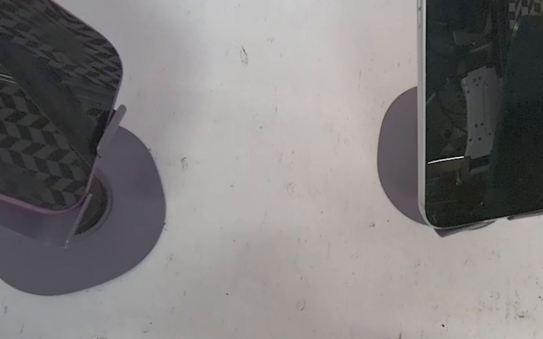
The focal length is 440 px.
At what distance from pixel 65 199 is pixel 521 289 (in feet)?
0.71

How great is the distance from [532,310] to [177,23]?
25.5 centimetres

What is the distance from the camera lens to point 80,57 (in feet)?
0.67

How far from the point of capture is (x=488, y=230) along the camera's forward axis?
0.22 metres

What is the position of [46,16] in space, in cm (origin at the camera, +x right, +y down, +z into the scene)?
(-7.7, -4.9, 20.1)

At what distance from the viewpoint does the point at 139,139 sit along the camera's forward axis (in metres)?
0.27

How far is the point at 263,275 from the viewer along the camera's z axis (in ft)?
0.76

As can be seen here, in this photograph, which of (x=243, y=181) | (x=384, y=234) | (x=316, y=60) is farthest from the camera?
(x=316, y=60)

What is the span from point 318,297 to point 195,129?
0.11m

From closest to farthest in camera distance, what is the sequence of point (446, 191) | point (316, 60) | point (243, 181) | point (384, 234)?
1. point (446, 191)
2. point (384, 234)
3. point (243, 181)
4. point (316, 60)

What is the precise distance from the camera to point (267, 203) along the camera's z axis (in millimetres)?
246

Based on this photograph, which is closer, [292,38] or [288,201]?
[288,201]

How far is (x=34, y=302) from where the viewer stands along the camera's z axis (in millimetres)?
241

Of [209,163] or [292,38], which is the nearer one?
[209,163]

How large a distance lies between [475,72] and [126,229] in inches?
7.29

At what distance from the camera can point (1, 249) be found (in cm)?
25.2

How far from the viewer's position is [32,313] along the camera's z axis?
24.0cm

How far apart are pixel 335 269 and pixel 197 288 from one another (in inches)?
2.78

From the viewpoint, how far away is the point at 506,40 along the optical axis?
15.9 cm

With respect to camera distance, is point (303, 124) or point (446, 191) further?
point (303, 124)

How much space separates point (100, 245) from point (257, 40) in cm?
13.8

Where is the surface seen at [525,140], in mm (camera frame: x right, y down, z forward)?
(109, -13, 171)

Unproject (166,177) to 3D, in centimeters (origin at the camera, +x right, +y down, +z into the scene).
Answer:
(-5.1, 0.7, 25.8)
